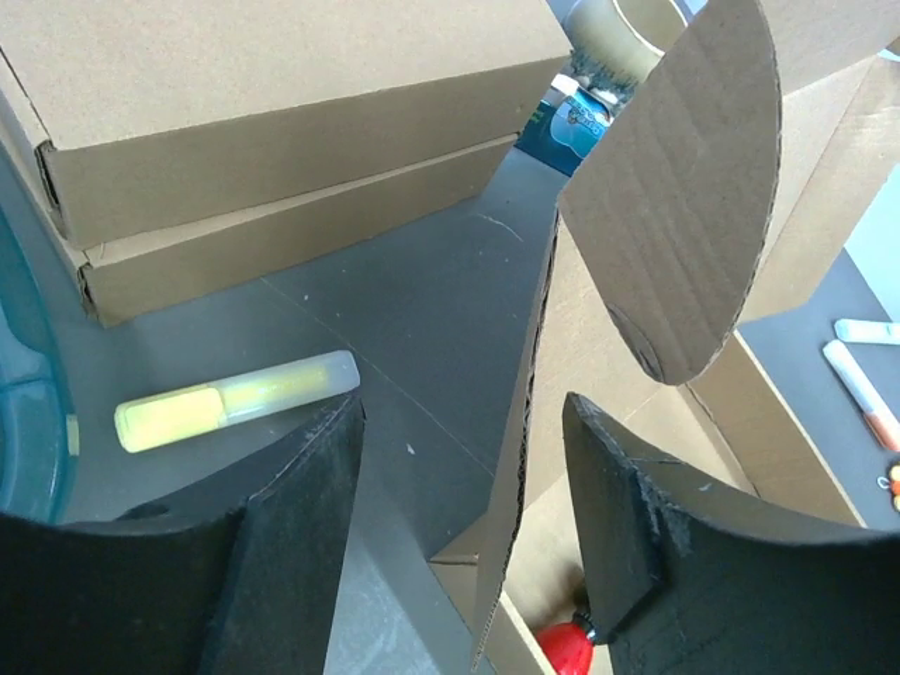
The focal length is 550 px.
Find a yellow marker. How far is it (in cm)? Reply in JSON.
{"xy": [158, 421], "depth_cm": 25.1}
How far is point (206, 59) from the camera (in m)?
0.201
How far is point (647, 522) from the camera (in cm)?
8.0
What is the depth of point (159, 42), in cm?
19.5
